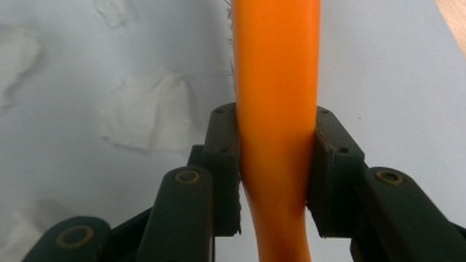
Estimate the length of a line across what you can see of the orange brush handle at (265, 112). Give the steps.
Actual span ~ 2.1 cm
Edges: (237, 112), (315, 112)
Apparent span = 315 - 237 = 78 px
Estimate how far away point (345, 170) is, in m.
0.075
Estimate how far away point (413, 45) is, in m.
0.209
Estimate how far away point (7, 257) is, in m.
0.140
